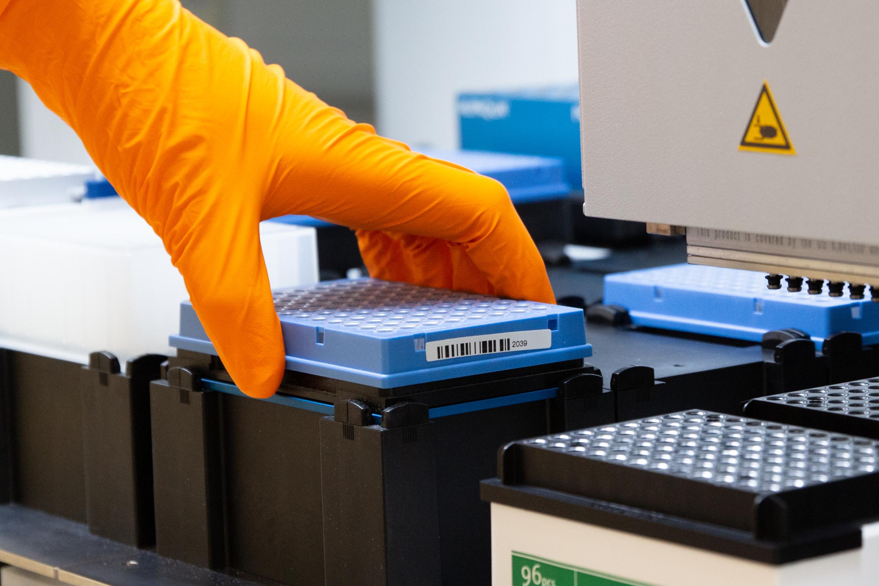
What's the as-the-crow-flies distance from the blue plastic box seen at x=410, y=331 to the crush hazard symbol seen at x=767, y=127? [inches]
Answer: roughly 6.1 inches
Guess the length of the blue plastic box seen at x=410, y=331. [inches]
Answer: roughly 5.6 inches
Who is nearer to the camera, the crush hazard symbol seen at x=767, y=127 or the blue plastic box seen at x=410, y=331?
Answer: the crush hazard symbol
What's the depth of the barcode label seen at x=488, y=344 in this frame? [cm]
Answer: roughly 68.2 centimetres
